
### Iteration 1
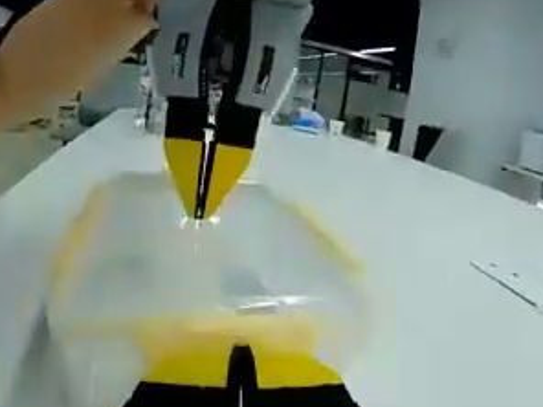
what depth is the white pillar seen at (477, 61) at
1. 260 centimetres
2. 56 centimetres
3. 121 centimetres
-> 1
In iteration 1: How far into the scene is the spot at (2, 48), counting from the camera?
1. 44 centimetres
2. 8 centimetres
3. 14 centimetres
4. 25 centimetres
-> 4
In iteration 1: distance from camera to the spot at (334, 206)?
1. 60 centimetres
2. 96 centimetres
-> 1

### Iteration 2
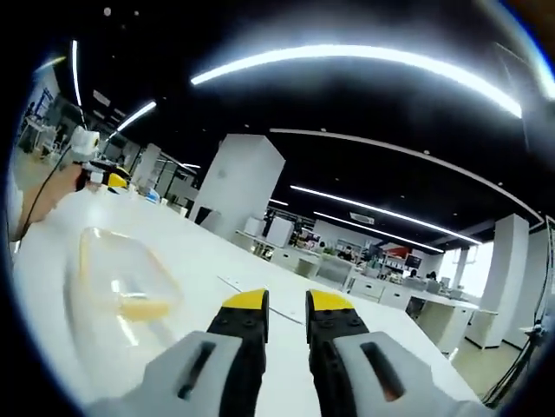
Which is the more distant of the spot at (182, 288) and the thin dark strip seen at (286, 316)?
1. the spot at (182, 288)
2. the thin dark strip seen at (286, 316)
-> 2
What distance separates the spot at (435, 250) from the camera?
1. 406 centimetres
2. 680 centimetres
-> 1
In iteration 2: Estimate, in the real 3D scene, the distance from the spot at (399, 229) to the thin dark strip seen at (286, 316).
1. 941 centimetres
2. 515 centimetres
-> 2
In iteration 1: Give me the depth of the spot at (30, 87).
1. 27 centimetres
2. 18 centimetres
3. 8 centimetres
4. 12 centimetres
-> 1
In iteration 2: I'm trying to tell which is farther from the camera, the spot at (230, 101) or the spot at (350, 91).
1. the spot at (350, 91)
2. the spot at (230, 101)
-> 2
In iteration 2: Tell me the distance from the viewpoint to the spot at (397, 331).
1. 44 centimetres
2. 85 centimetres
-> 1
